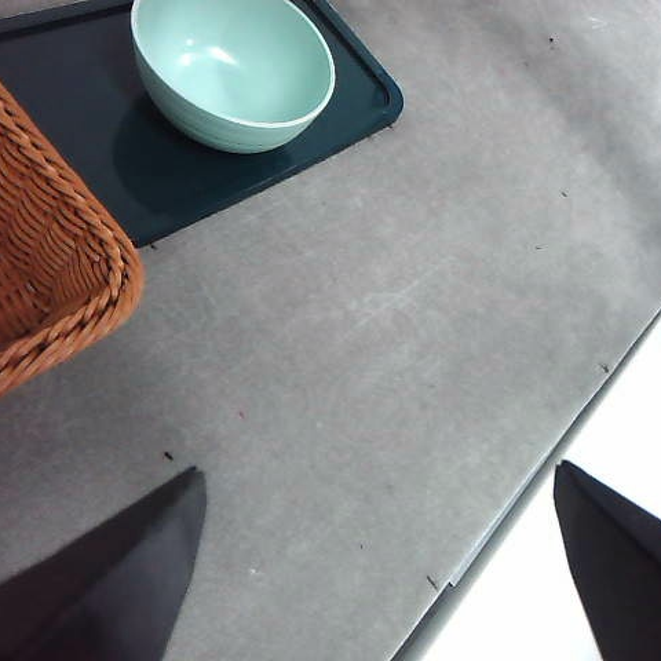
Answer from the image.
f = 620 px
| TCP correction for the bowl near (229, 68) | 10.6 centimeters left, then 9.0 centimeters up. |
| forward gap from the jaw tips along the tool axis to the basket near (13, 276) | 19.9 centimeters. |
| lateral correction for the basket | Left. |
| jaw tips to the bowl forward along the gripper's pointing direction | 36.2 centimeters. |
